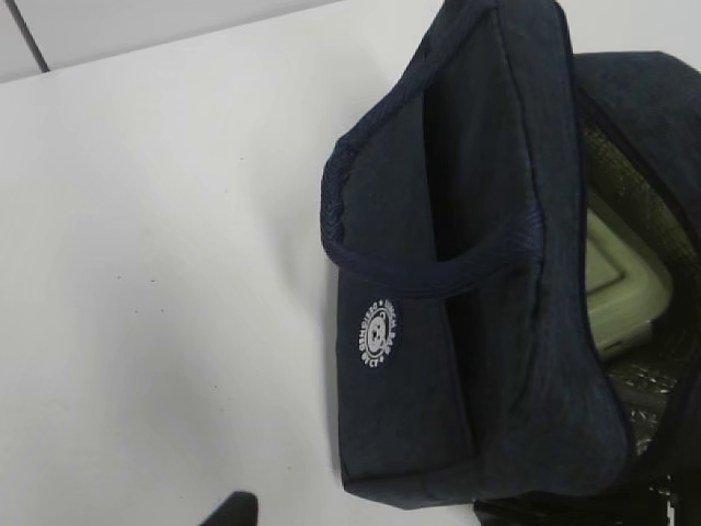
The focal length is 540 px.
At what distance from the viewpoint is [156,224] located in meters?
0.234

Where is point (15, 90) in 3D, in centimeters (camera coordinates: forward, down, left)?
(25.4, -7.4, 15.8)

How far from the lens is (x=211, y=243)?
9.10 inches

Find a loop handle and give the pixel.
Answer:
[438, 274]

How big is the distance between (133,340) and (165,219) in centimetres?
5.3

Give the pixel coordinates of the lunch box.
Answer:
[624,285]

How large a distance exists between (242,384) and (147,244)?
73mm

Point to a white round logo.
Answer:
(378, 334)

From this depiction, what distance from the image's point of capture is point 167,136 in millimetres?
249

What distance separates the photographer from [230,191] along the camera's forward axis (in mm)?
241

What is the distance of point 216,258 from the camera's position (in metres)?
0.229

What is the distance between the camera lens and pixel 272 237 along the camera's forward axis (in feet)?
0.766

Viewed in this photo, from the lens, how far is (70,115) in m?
0.250

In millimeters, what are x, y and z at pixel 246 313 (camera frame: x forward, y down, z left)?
(221, 27, 44)

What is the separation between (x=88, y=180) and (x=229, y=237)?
0.069 meters

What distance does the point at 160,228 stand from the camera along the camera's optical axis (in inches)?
9.16

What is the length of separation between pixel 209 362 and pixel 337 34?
176 millimetres
